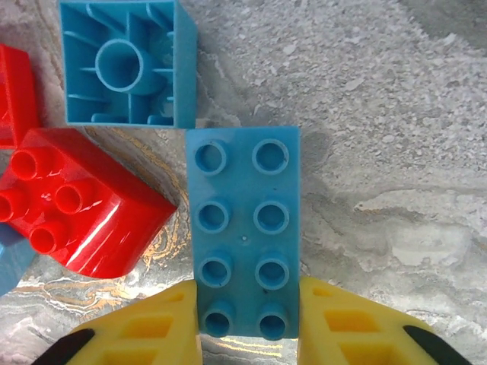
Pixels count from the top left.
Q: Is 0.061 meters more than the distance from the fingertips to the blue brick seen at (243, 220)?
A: yes
